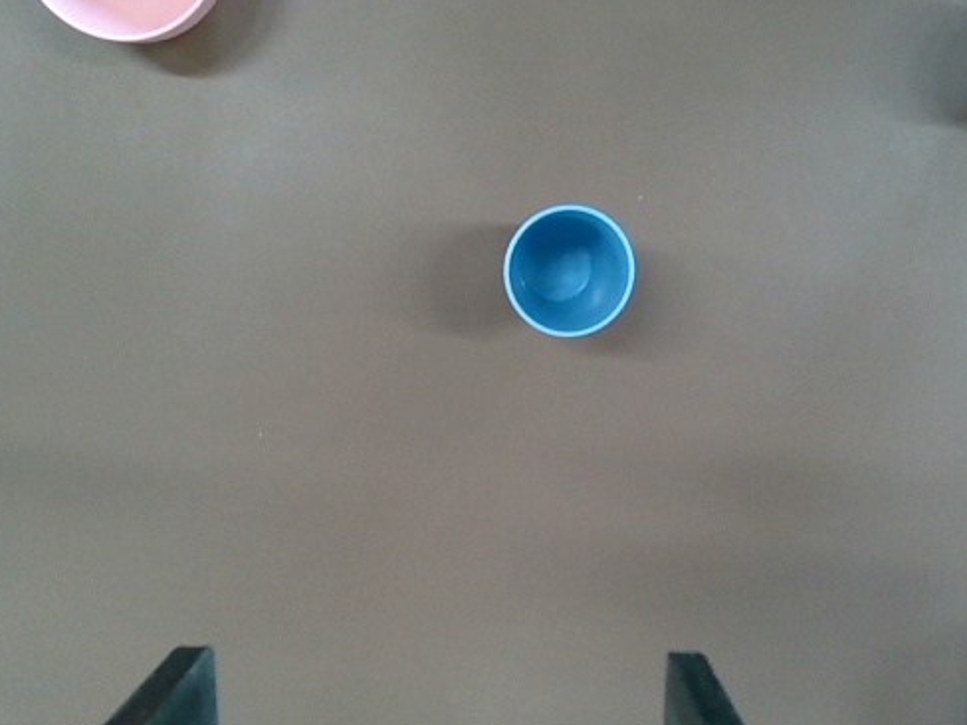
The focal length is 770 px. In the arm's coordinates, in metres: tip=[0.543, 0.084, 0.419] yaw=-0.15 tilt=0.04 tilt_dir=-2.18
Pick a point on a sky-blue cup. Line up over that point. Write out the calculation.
Sky-blue cup: pixel (569, 258)
Spot straight below the gripper: (489, 383)
Error right in the picture ≈ 0.060 m
Error up in the picture ≈ 0.093 m
Picture right, in the arm's axes = (cos(yaw), sin(yaw)) = (cos(-0.15), sin(-0.15)) = (0.989, -0.149)
Picture up, in the arm's axes = (-sin(yaw), cos(yaw)) = (0.149, 0.989)
Move = error right · picture right + error up · picture up = 0.060 · (0.989, -0.149) + 0.093 · (0.149, 0.989) = (0.073, 0.083) m
Goal = tip + move = (0.543, 0.084) + (0.073, 0.083) = (0.616, 0.167) m
Distance to move = √(0.073² + 0.083²) = 0.111 m
Lined up to begin with (within 0.02 m)? 0.111 ≥ 0.02, so no
